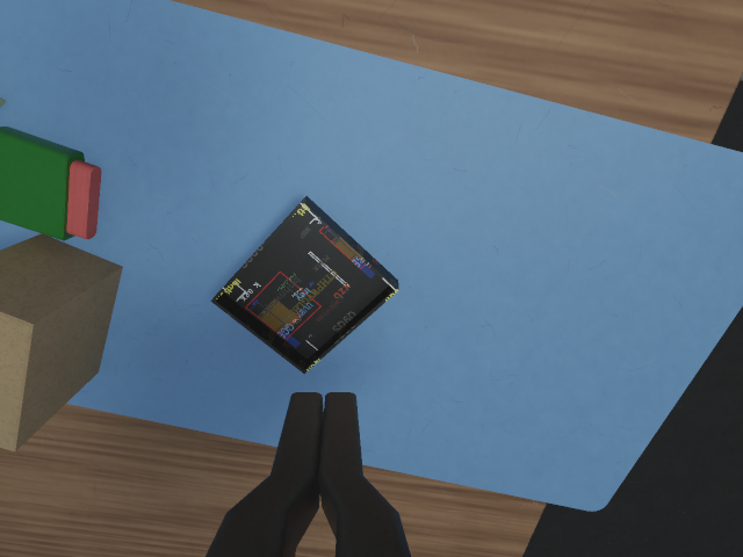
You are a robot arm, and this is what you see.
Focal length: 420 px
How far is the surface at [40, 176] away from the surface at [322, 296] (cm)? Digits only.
13.1
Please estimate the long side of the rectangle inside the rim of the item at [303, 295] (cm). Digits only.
6.4
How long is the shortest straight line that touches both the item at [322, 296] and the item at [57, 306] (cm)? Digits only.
4.8
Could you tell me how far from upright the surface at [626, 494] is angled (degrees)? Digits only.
90
